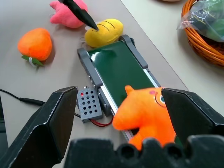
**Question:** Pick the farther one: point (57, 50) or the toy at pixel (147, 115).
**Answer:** point (57, 50)

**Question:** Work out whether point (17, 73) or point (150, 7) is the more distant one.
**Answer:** point (150, 7)

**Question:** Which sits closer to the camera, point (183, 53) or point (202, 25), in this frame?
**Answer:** point (202, 25)

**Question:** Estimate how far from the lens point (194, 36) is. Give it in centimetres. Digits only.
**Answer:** 31.8

